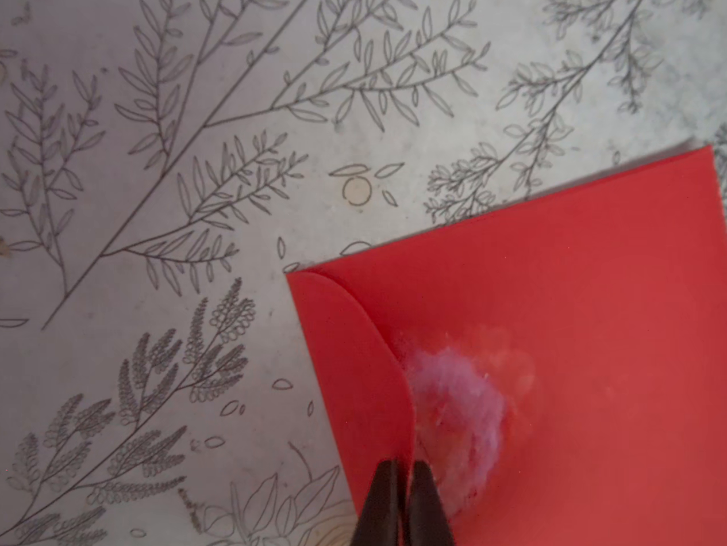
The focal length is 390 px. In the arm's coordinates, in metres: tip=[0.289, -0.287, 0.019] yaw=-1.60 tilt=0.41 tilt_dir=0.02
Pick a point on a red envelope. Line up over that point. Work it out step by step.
Red envelope: pixel (554, 312)
Spot straight below the gripper: (414, 456)
Offset right in the image ≈ 0.037 m
Offset up in the image ≈ 0.036 m
Image right, in the arm's axes = (cos(yaw), sin(yaw)) = (cos(-1.60), sin(-1.60)) = (-0.029, -1.000)
Image up, in the arm's axes = (-sin(yaw), cos(yaw)) = (1.000, -0.029)
Move = offset right × image right + offset up × image up = 0.037 × (-0.029, -1.000) + 0.036 × (1.000, -0.029) = (0.035, -0.038) m
Target = tip + move = (0.289, -0.287) + (0.035, -0.038) = (0.324, -0.325) m
Distance to move = √(0.035² + (-0.038)²) = 0.052 m
Lined up to begin with (within 0.02 m)? 0.052 ≥ 0.02, so no
